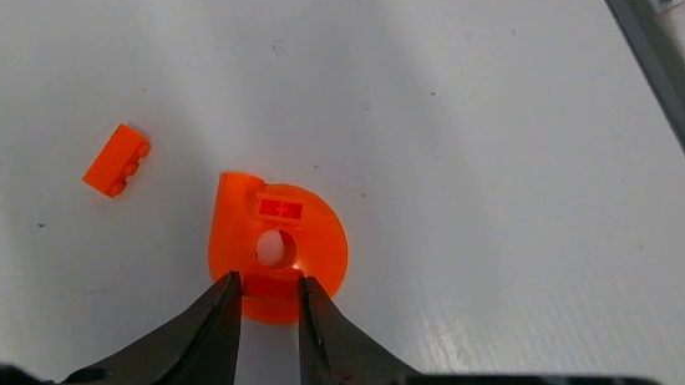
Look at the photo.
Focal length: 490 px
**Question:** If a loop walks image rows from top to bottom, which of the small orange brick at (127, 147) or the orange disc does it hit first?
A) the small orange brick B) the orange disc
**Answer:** A

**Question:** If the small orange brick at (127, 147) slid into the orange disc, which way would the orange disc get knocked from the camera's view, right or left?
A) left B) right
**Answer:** B

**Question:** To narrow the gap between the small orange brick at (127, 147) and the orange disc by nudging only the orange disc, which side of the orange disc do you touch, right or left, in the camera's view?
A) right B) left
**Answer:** A

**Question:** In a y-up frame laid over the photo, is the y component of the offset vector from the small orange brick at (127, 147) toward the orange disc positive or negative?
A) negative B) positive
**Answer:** A

